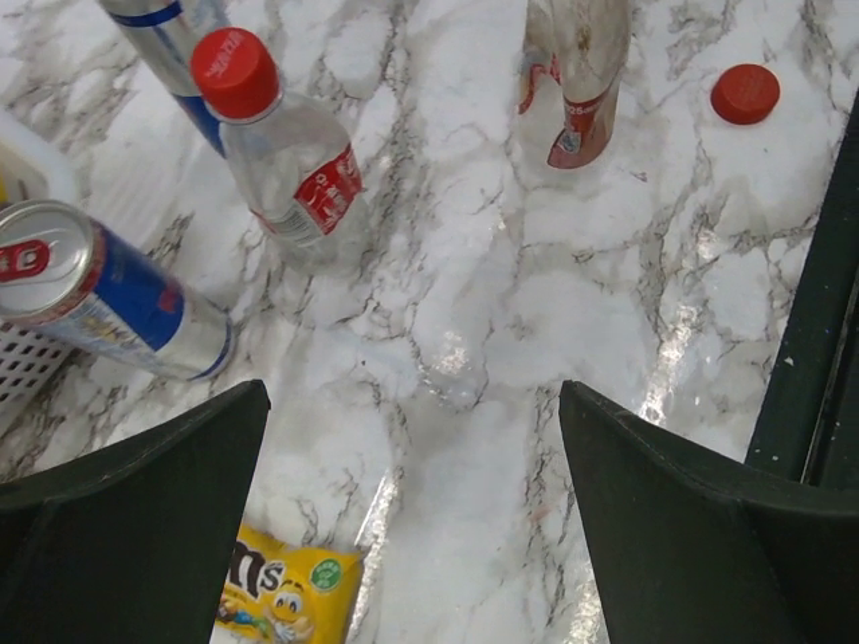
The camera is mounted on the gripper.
If this photo were rotated 90 degrees counterclockwise, would the red cap at [234, 70] end up nearer the bottom or top? -> bottom
Using the usual image convention with the origin at the top-left corner, which has a smaller row index: the red label at [326, 193] or the red cap at [234, 70]? -> the red cap
